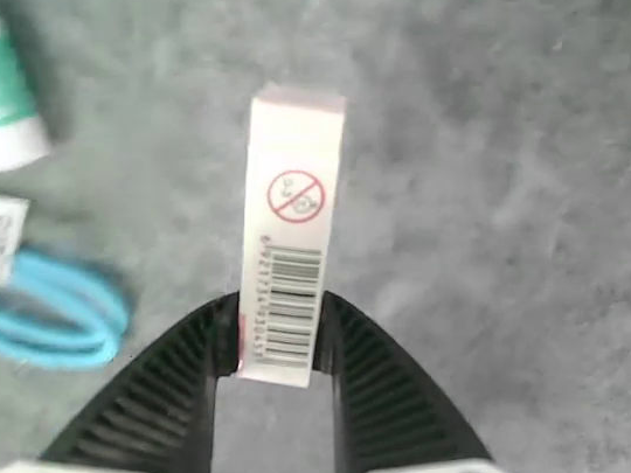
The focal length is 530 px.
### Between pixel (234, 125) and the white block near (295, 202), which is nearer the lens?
white block near (295, 202)

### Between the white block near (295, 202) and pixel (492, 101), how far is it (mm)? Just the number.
90

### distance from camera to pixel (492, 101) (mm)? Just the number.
160

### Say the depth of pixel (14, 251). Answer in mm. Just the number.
181

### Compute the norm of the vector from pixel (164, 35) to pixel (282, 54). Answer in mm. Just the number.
35

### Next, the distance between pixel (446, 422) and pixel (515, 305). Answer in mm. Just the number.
114

